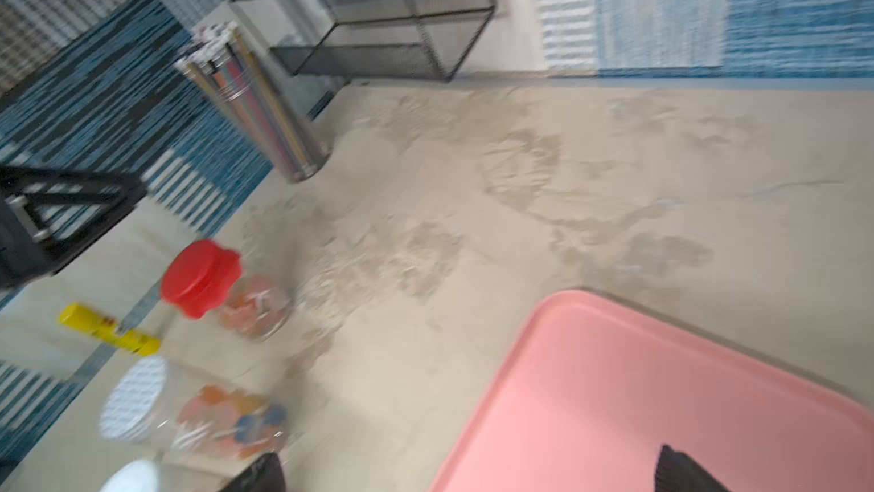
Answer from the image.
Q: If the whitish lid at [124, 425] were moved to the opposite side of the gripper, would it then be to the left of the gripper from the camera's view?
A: no
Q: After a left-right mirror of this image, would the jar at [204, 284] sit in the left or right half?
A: right
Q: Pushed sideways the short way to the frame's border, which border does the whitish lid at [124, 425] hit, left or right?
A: left
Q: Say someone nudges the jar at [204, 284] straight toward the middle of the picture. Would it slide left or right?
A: right
